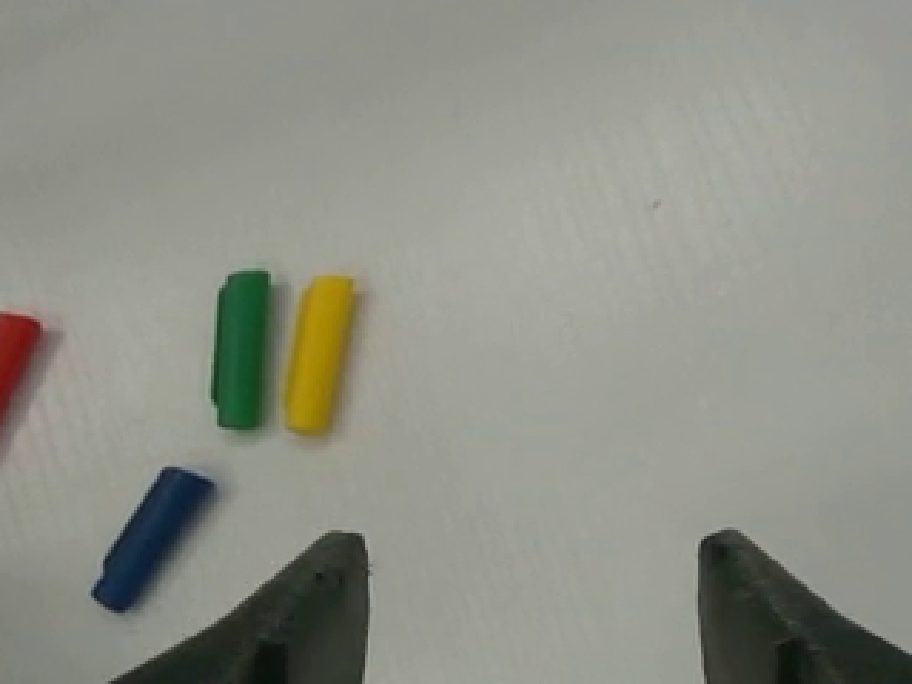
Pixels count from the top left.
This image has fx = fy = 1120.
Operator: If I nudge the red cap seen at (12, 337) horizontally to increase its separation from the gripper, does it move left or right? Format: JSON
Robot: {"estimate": "left"}
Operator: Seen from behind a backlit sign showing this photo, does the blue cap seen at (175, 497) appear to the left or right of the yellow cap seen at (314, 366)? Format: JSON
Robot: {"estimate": "right"}
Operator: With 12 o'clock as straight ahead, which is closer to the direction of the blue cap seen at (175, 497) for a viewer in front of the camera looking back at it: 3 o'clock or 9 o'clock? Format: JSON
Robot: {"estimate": "3 o'clock"}
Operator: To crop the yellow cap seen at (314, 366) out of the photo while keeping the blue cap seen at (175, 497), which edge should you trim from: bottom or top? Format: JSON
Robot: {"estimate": "top"}
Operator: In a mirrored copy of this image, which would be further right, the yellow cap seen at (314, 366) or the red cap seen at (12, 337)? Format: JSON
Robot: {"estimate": "the red cap"}
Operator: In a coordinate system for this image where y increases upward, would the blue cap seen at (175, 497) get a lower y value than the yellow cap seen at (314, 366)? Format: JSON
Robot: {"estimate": "yes"}
